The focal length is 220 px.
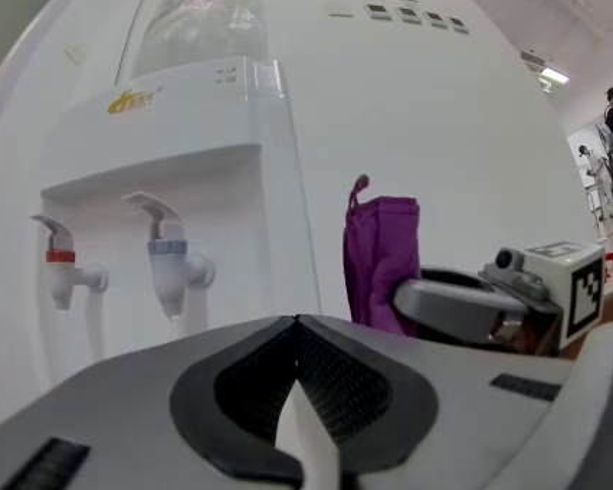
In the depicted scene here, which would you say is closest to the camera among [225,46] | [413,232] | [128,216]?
[413,232]

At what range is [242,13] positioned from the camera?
201 mm

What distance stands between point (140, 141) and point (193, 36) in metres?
0.208

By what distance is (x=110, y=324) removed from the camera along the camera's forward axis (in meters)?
0.161

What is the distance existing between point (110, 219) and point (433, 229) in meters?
0.578

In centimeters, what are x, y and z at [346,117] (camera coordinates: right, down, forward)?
(10.2, -31.0, 47.0)

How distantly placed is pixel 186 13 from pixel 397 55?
0.625 meters

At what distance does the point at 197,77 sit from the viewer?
0.478 feet

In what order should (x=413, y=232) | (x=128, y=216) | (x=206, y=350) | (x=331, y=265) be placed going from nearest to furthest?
(x=206, y=350) → (x=413, y=232) → (x=128, y=216) → (x=331, y=265)

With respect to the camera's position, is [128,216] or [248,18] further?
[248,18]

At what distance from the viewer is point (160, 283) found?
118 millimetres

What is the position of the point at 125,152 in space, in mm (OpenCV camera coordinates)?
(-152, -72, 136)

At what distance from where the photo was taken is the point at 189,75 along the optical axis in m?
0.145

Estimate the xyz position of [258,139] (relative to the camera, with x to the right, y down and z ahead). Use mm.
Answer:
(-36, -79, 147)

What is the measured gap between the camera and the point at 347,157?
464 millimetres

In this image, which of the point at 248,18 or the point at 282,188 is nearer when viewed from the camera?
the point at 282,188

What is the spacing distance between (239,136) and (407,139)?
494mm

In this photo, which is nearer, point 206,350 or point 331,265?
point 206,350

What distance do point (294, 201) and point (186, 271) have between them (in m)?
0.087

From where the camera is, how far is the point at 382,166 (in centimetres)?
47.0

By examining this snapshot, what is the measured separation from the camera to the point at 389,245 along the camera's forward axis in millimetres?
146

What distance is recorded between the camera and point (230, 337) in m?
0.089

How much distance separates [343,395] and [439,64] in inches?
35.32
